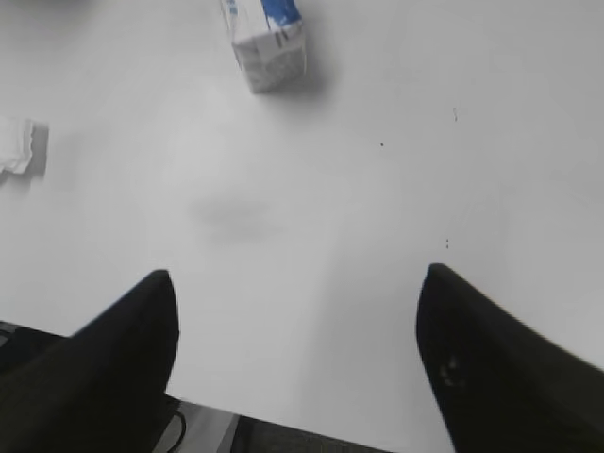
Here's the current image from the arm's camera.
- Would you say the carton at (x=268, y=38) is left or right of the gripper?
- Left.
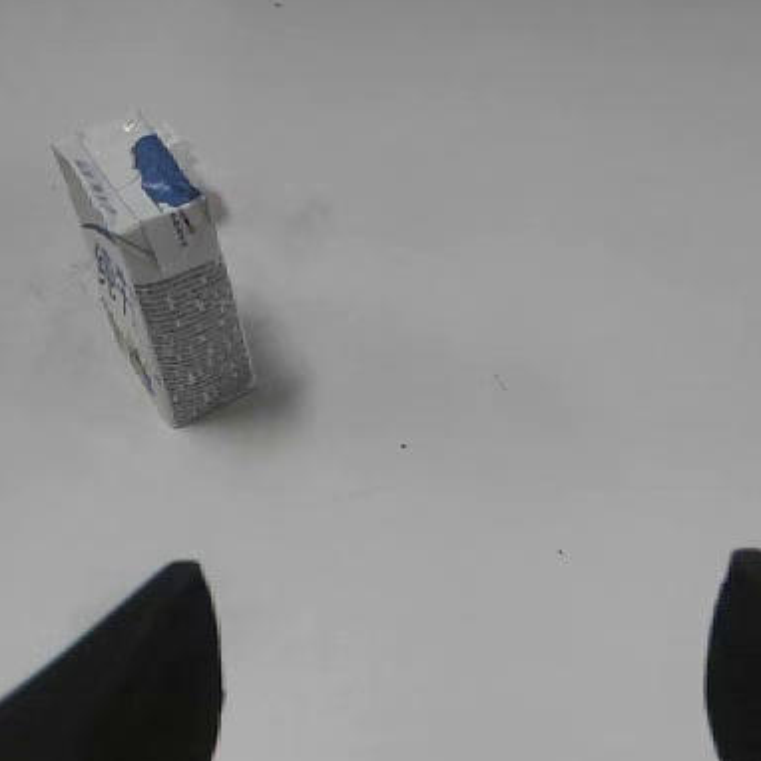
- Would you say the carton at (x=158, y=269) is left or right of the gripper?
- Left.
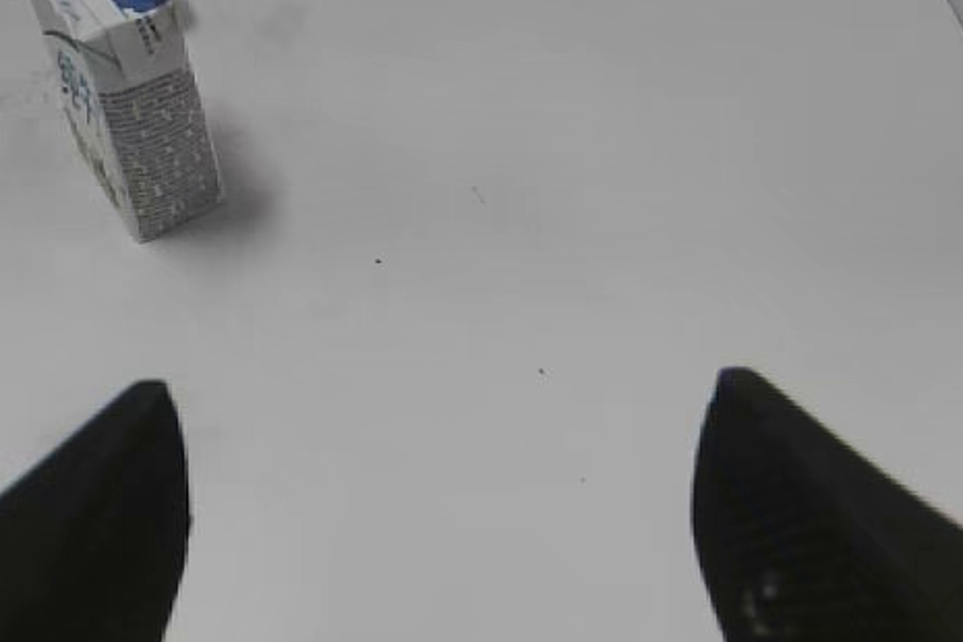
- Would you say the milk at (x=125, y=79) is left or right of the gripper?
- Left.
